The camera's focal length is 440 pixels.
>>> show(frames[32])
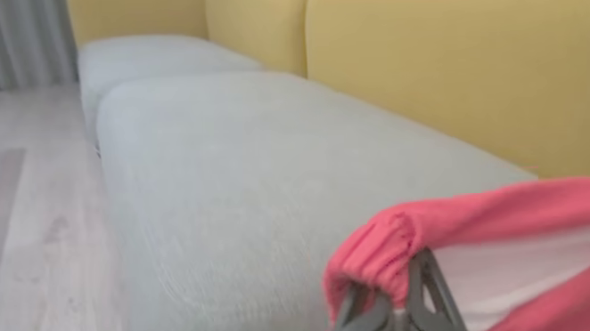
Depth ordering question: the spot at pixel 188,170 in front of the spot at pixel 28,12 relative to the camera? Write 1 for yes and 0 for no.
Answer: 1
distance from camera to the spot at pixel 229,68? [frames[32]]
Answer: 4.9 ft, roughly.
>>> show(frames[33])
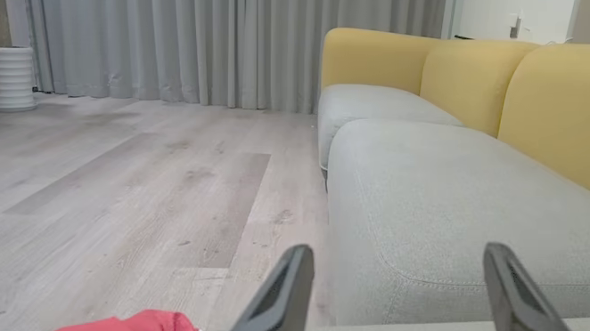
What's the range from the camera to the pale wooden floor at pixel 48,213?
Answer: It's 5.0 ft away.
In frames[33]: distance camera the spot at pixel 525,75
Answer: Somewhere near 4.5 ft.
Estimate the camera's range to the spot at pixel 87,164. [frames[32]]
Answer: About 5.6 ft.
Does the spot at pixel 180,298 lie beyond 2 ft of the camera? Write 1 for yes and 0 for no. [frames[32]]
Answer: 0
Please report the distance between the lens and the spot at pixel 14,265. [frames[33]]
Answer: Approximately 3.9 ft.
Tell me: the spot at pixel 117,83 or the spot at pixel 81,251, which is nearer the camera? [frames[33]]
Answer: The spot at pixel 81,251, it seems.
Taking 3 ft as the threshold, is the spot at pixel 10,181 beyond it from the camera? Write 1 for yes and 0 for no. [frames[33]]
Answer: 1
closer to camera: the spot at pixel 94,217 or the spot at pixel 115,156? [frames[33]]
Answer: The spot at pixel 94,217 is closest.
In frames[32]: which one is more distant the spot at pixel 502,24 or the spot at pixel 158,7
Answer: The spot at pixel 158,7 is further away.
